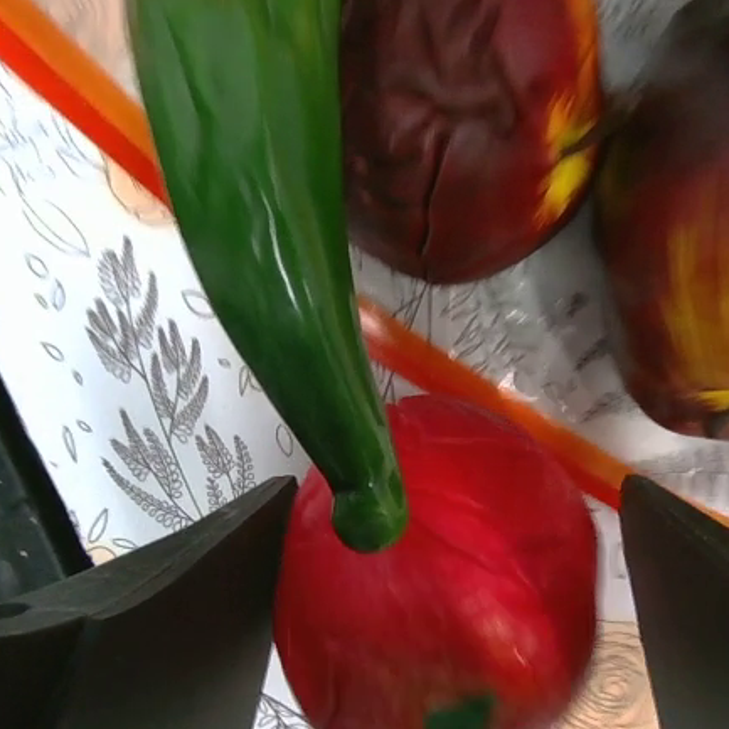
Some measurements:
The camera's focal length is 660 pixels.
1. Is the food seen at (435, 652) farther from the gripper's fingertips than 3 inches, taking the shortest straight path?
Nope.
2. If the orange zip strip were slid to the food, which way would it move in the image, down or up?
Down.
3. In this photo, is the gripper on the right or the left side of the orange zip strip?
Right.
